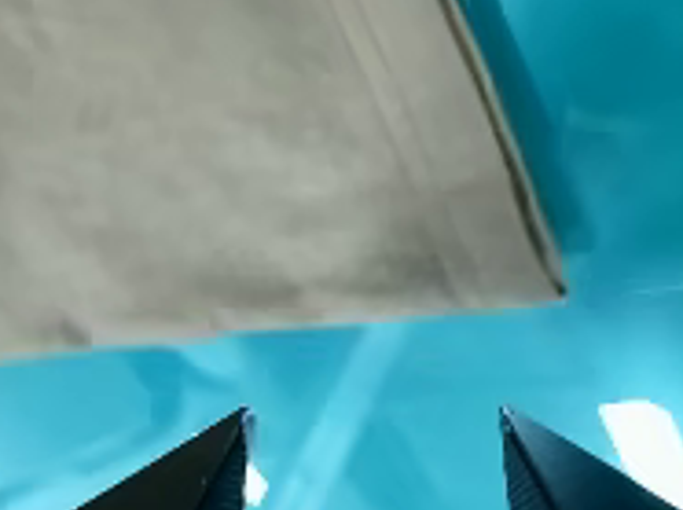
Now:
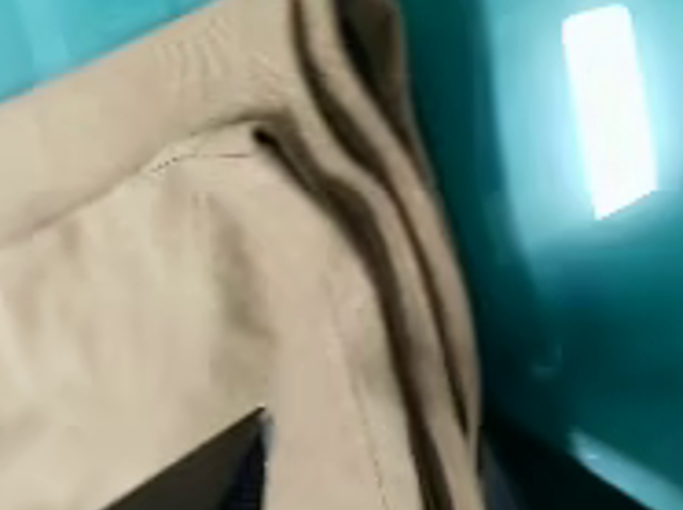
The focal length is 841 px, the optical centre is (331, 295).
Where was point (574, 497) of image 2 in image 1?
on the gripper
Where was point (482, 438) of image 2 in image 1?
on the gripper
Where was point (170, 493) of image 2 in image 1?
on the gripper
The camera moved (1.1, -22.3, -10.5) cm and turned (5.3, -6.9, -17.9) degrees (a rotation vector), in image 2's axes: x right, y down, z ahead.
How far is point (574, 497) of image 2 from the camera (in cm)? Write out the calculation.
Same point in image 1: it moves with the camera, so can't triangulate
Depth by eye: about 14.4 cm
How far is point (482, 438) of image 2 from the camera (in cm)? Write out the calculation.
Same point in image 1: it moves with the camera, so can't triangulate
Depth by eye: about 18.3 cm
